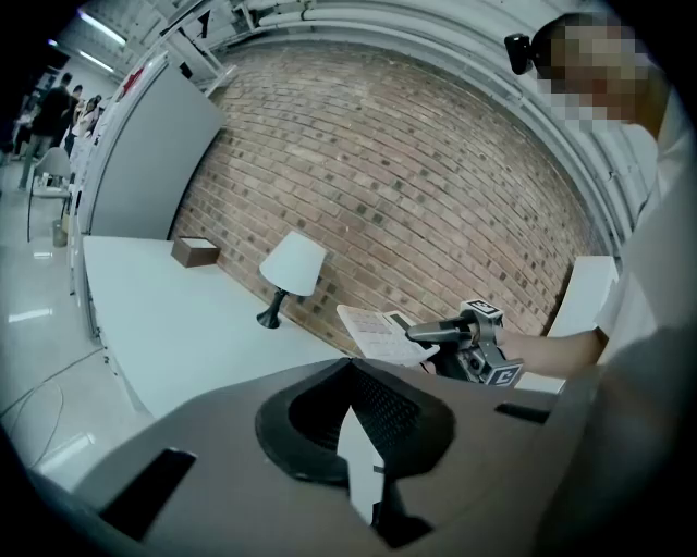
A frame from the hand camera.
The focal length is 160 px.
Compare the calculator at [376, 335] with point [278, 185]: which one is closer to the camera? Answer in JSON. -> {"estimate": "calculator at [376, 335]"}
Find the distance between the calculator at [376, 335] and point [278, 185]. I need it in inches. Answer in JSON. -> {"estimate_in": 30.8}
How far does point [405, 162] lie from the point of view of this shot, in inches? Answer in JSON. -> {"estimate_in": 24.3}
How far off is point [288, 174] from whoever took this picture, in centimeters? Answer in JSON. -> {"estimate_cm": 66.5}
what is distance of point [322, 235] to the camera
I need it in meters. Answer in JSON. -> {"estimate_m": 0.678}
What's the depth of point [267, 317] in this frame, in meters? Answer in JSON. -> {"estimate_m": 0.584}
